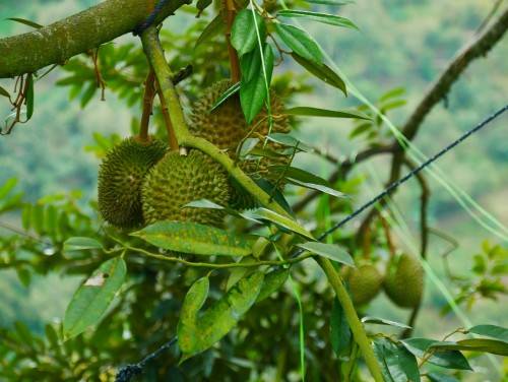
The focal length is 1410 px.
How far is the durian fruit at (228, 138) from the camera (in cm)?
226.9
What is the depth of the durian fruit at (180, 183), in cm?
217.9
